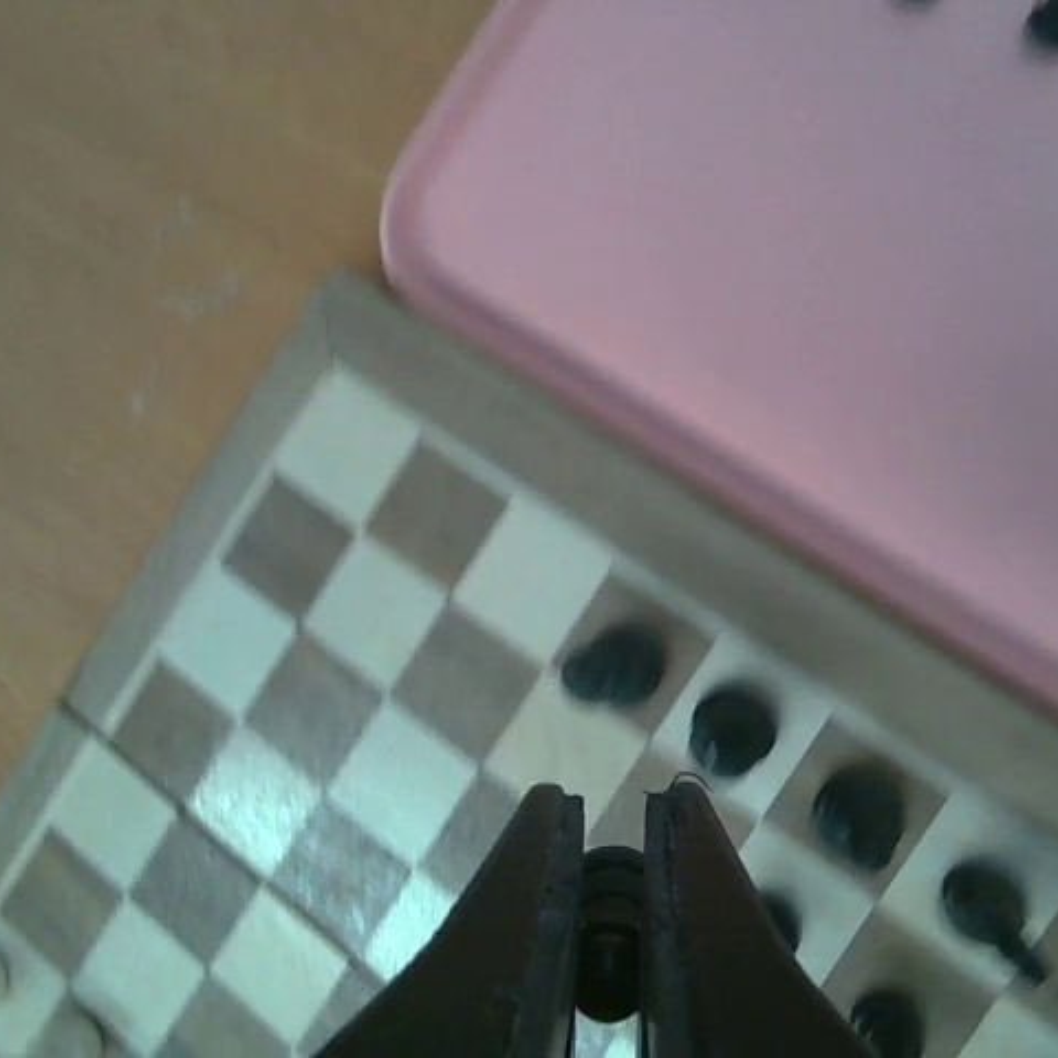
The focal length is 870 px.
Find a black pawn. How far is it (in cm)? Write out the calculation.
Position in the image: (732, 721)
Opposite edges: (701, 700), (760, 759)
Size in pixels = sqrt((760 - 701)**2 + (759 - 700)**2) = 83 px
Real size ~ 1.9 cm
Distance from the camera = focal length * real size / size in pixels = 870 * 1.9 / 83 = 19.9 cm
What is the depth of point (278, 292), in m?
0.264
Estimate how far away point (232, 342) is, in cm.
26.6
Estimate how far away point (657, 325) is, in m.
0.236
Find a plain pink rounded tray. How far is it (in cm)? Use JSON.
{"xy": [957, 303], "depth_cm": 22.0}
